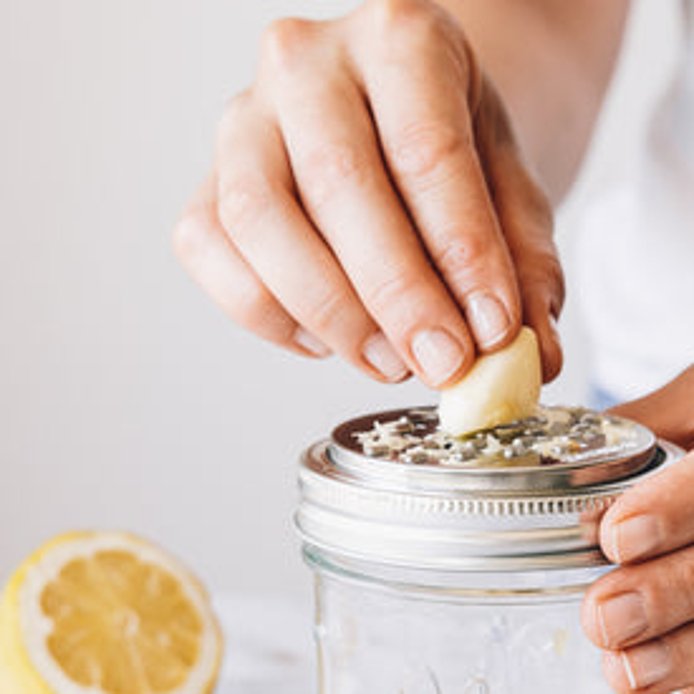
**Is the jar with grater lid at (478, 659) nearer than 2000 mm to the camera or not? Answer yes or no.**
Yes

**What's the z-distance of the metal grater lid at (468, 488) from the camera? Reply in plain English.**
Its depth is about 624 mm.

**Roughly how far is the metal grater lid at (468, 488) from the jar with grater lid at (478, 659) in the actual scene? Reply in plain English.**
51 mm

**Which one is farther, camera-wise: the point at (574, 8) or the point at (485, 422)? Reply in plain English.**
The point at (574, 8) lies farther out.

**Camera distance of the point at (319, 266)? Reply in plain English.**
I'd estimate 665 mm.

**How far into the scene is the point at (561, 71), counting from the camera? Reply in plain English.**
I'd say 868 mm.

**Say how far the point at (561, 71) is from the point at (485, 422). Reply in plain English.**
Looks like 241 mm.

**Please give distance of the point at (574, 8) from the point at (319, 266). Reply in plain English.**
Roughly 260 mm in a straight line.

